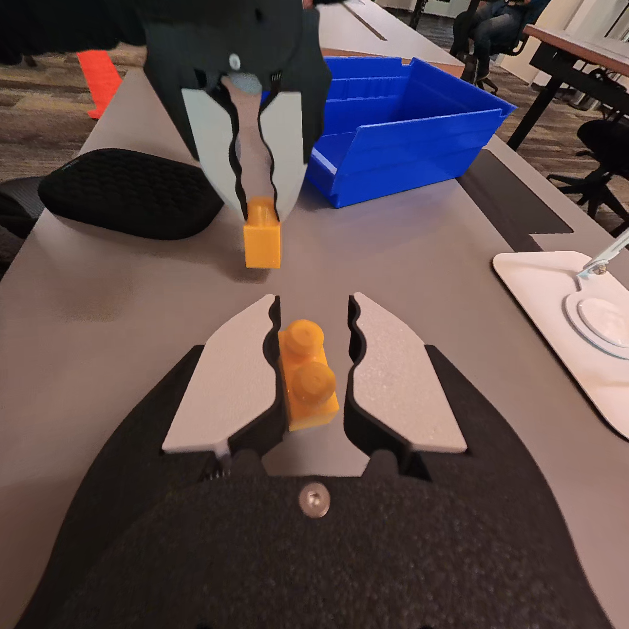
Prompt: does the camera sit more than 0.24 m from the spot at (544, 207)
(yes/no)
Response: yes

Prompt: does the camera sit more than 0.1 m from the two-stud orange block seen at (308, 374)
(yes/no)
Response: yes

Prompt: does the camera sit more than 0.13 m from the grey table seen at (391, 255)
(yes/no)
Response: yes

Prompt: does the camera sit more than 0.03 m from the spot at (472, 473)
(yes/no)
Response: yes

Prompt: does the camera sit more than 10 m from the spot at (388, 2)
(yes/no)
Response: no

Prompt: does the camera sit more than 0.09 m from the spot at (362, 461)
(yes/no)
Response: yes

